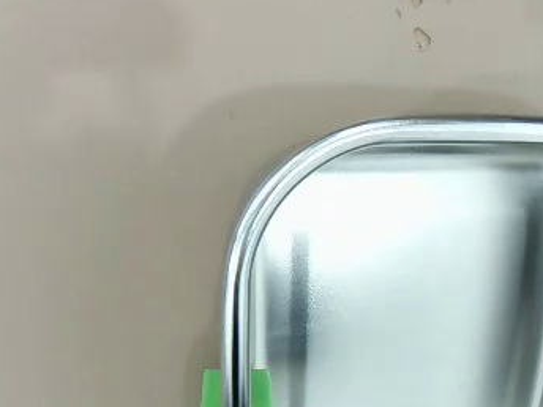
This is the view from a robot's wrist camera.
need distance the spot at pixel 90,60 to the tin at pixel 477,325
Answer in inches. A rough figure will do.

about 5 in

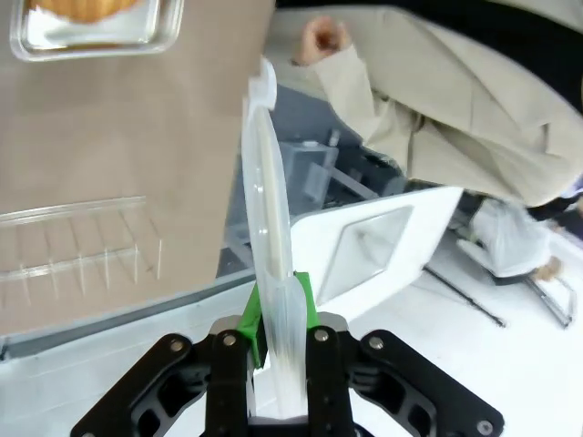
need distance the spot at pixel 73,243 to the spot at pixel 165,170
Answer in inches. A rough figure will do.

about 7 in

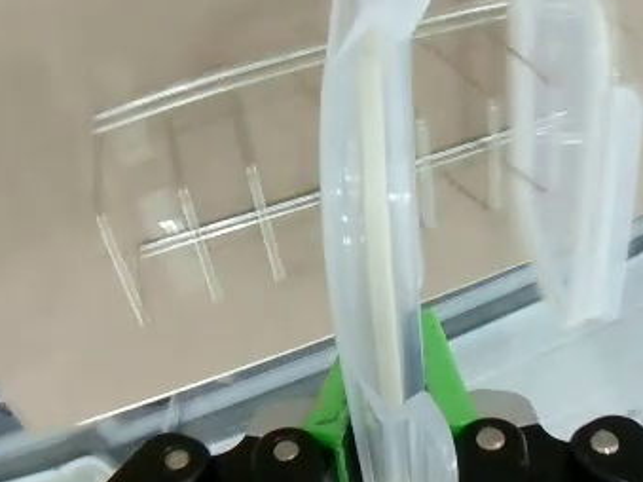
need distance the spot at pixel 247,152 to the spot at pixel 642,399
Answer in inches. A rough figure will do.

about 54 in

